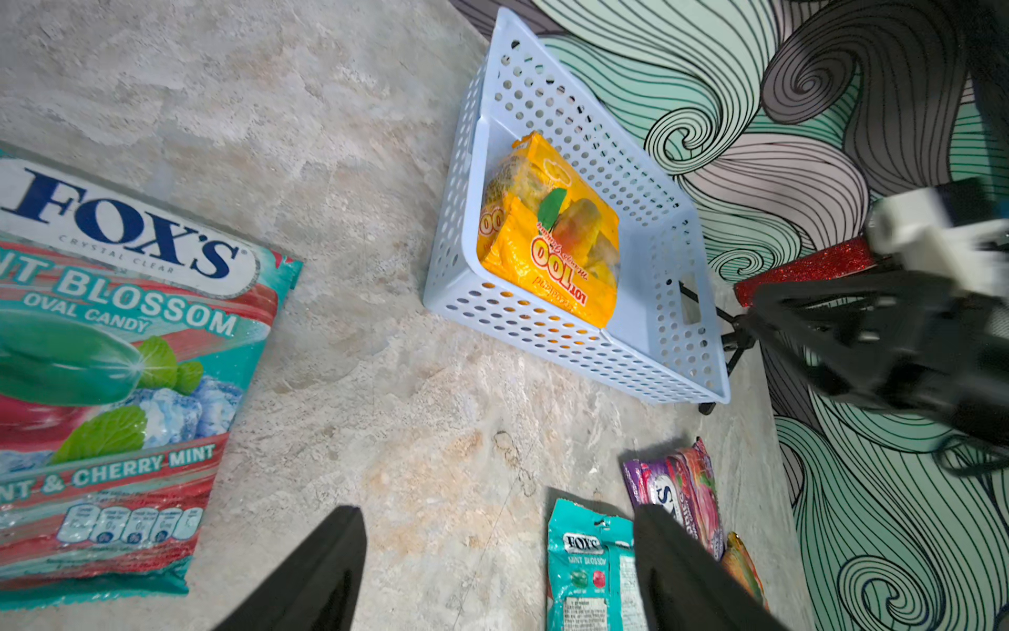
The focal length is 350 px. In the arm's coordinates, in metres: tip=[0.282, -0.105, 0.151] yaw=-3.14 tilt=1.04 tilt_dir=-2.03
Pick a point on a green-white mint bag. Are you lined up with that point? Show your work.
Green-white mint bag: pixel (108, 354)
Going straight down, the gripper lands at: (342, 503)
Error right in the image ≈ -0.110 m
Error up in the image ≈ 0.055 m
Image right, in the arm's axes = (cos(yaw), sin(yaw)) = (cos(-3.14), sin(-3.14)) = (-1.000, -0.002)
Image up, in the arm's axes = (-sin(yaw), cos(yaw)) = (0.002, -1.000)
Move = error right * image right + error up * image up = -0.110 * (-1.000, -0.002) + 0.055 * (0.002, -1.000) = (0.110, -0.055) m
Goal = tip + move = (0.282, -0.105) + (0.110, -0.055) = (0.392, -0.160) m
Distance to move = sqrt(0.110^2 + (-0.055)^2) = 0.123 m
Lined up (within 0.02 m)? 0.123 >= 0.02, so no
